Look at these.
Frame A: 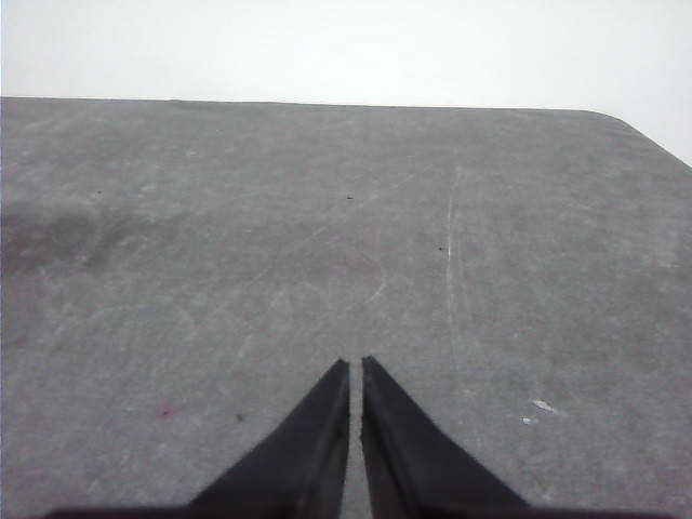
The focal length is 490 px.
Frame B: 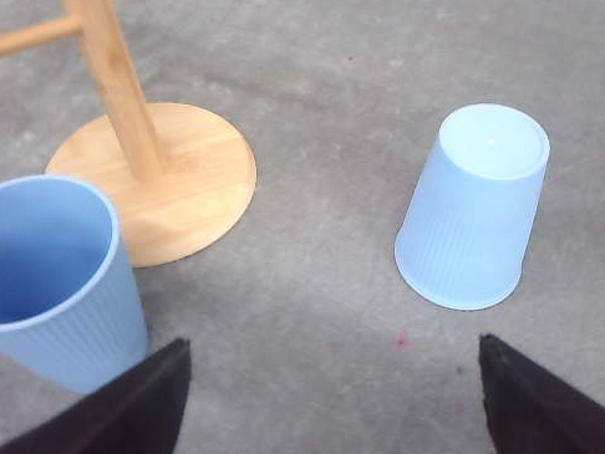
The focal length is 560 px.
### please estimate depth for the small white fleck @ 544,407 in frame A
0.257 meters

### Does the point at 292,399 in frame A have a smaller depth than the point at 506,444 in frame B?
No

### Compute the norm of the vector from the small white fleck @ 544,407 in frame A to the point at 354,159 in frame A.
0.344 meters

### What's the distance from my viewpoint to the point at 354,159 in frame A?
0.529 meters

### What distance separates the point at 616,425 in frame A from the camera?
0.250 meters

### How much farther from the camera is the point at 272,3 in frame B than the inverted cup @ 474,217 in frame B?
0.260 meters

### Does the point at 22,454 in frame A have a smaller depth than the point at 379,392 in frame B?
Yes

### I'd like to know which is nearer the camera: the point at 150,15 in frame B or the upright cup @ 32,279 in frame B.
The upright cup @ 32,279 in frame B

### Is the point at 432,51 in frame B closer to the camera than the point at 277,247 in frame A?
No

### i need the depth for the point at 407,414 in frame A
0.094 meters

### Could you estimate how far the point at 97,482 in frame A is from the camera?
0.214 meters

